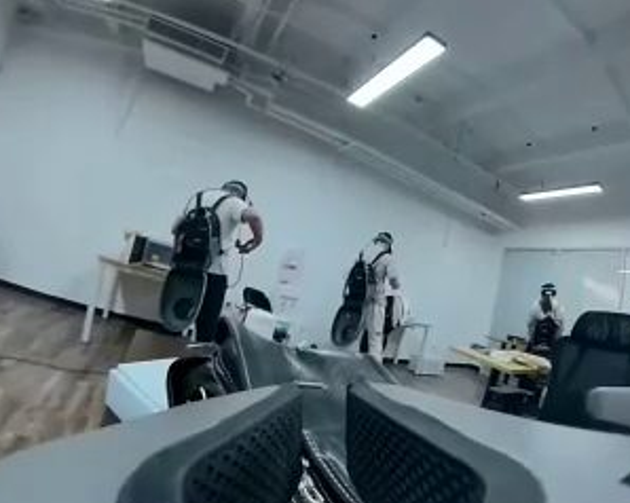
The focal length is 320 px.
Query: what is distance of the point at (45, 125) to the camera
(A) 5.42 m (B) 2.86 m
Result: (B)
Query: Okay, the point at (297, 220) versus the point at (527, 256): which one's closer to the camera?
(A) the point at (297, 220) (B) the point at (527, 256)
Result: (A)
Query: distance the point at (297, 218) and the point at (45, 125)
(A) 3.23 m (B) 1.68 m
Result: (A)
Query: Tell me if the point at (132, 47) is beyond 2 m from the camera.
(A) Yes (B) No
Result: (A)
